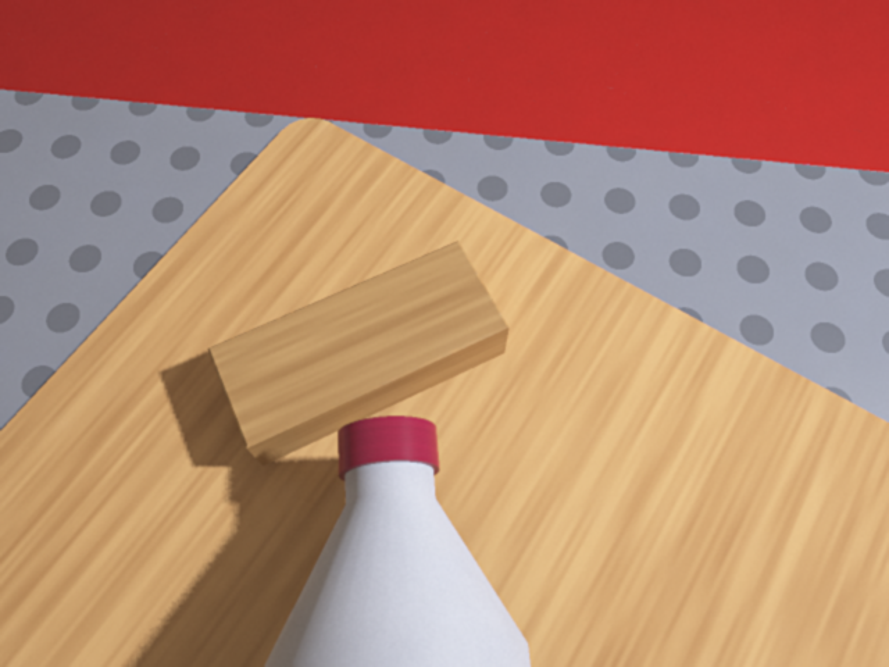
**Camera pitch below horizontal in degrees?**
66°.

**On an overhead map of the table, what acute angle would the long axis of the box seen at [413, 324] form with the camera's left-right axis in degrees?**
26°.

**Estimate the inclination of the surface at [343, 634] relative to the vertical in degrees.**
57°.

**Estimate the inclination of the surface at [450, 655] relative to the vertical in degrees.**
66°.

